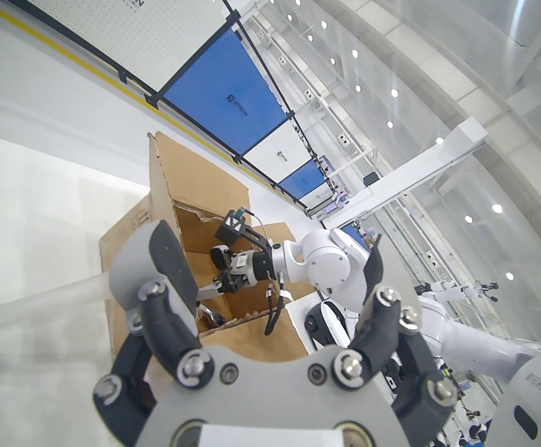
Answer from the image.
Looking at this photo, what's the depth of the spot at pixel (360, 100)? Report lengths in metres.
7.678 m
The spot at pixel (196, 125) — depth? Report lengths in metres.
2.589 m
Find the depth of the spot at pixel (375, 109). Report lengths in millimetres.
7488 mm
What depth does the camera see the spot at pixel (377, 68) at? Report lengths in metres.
7.210 m
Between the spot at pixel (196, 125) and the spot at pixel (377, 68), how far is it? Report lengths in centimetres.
789.7 cm
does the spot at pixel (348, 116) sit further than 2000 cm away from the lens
Nope
